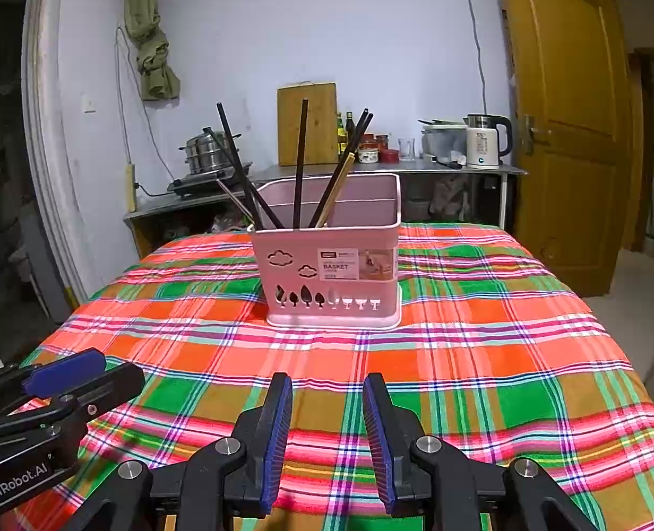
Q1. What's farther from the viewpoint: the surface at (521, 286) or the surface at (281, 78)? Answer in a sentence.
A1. Of the surface at (521, 286) and the surface at (281, 78), the one with the larger depth is the surface at (281, 78).

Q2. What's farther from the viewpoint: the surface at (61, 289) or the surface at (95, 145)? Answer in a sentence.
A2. Of the surface at (61, 289) and the surface at (95, 145), the one with the larger depth is the surface at (61, 289).

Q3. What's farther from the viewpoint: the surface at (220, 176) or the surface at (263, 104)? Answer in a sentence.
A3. Of the surface at (220, 176) and the surface at (263, 104), the one with the larger depth is the surface at (263, 104).

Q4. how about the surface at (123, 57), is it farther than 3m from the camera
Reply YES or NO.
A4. NO

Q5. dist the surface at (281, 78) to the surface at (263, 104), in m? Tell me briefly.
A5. Straight-line distance, the surface at (281, 78) to the surface at (263, 104): 0.18m.

